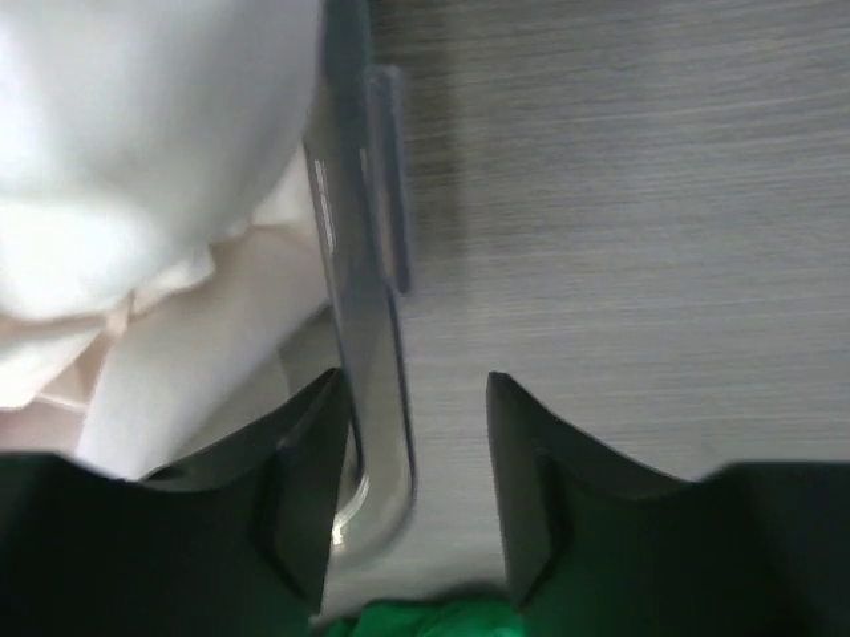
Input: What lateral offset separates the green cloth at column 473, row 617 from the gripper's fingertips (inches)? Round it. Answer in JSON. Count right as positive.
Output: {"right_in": 1}
